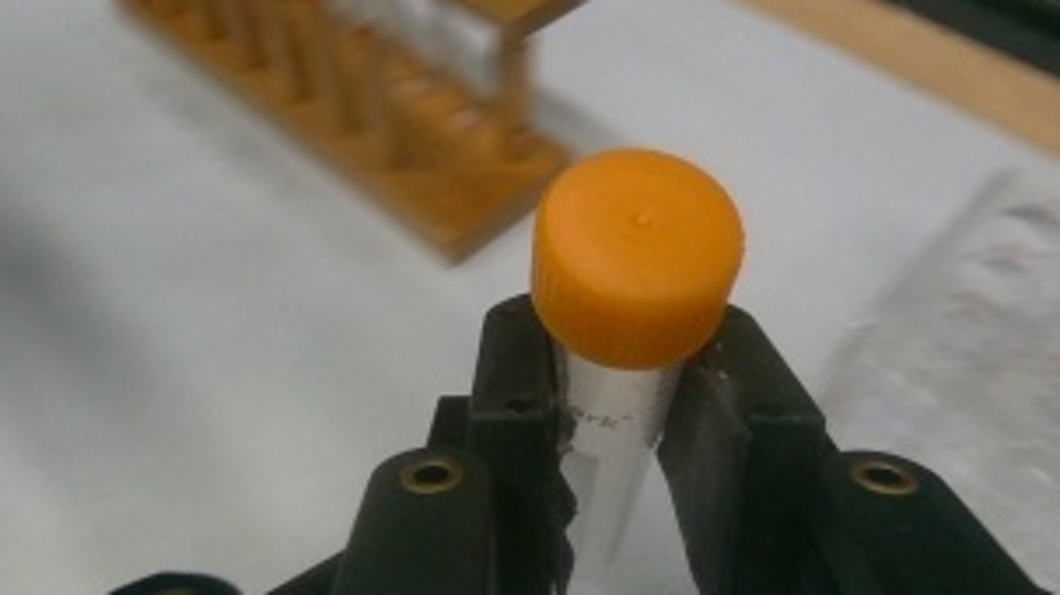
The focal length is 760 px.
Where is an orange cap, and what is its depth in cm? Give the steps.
Pixel: (638, 236)
Edges: (598, 362), (666, 156)
Span in the image = √((666 - 598)² + (362 - 156)²) = 217 px
True span ≈ 2.3 cm
Depth = focal length × true span / span in the image = 760 × 2.3 / 217 = 8.1 cm
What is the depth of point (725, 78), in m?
0.354
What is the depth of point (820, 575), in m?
0.074
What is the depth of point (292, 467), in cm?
22.6
